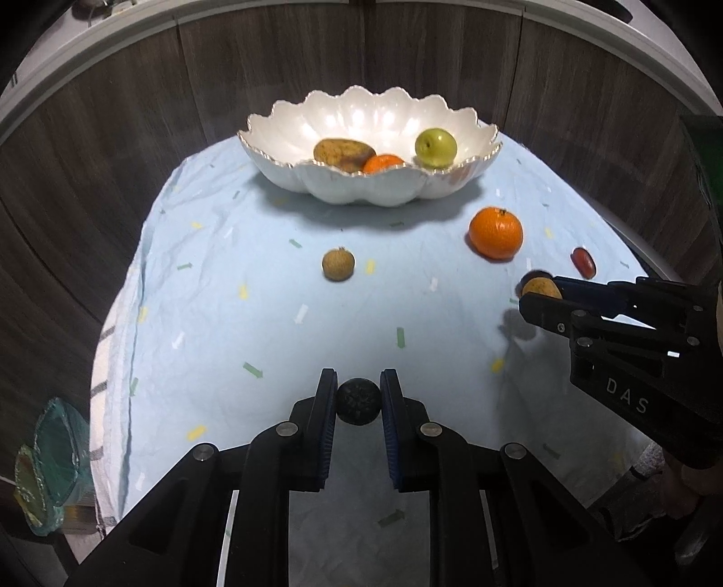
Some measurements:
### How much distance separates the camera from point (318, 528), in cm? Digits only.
10.7

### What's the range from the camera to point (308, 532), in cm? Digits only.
10.5

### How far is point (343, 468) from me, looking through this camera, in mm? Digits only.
127

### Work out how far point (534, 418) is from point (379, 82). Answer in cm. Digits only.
74.8

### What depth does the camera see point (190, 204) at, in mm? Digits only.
262

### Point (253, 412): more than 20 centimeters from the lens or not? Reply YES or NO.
NO

